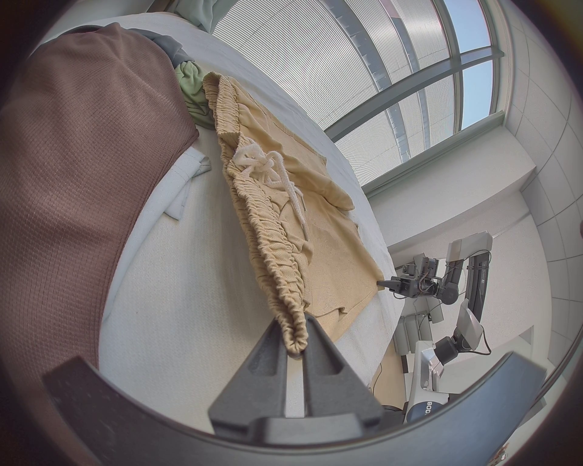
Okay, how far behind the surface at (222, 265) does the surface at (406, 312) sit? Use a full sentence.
The surface at (406, 312) is farther from the camera than the surface at (222, 265) by 1.870 meters.
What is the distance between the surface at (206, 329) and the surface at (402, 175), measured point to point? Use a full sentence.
Measured point to point, the surface at (206, 329) and the surface at (402, 175) are 2.375 meters apart.
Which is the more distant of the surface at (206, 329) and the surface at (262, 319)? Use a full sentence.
For the surface at (206, 329) versus the surface at (262, 319), the deeper object is the surface at (262, 319).
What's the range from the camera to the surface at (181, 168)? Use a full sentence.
From the viewpoint of this photo, the surface at (181, 168) is 0.119 meters away.
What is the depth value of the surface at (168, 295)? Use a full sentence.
Along the camera's viewing axis, the surface at (168, 295) is 0.088 meters out.
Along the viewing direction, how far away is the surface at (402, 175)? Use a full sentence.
The surface at (402, 175) lies at roughly 1.722 meters from the camera.
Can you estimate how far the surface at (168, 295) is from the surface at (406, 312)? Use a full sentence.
The surface at (168, 295) lies at a distance from the surface at (406, 312) of about 2.990 meters.
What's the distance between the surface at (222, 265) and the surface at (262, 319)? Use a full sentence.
Measured point to point, the surface at (222, 265) and the surface at (262, 319) are 0.063 meters apart.
